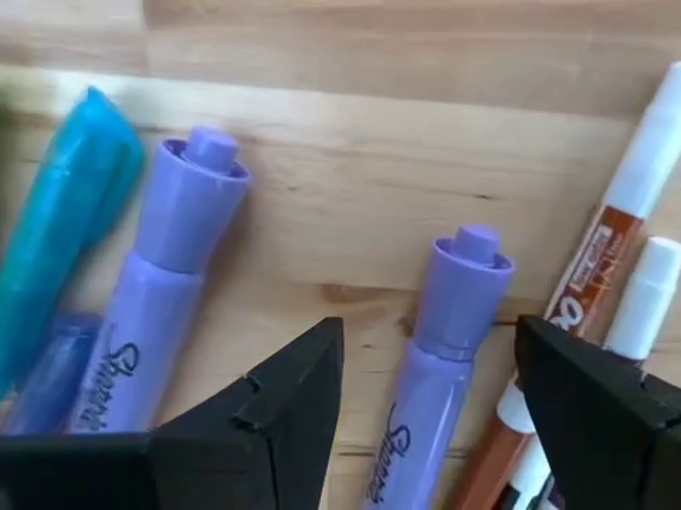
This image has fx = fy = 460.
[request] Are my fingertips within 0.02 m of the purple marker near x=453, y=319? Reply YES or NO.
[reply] YES.
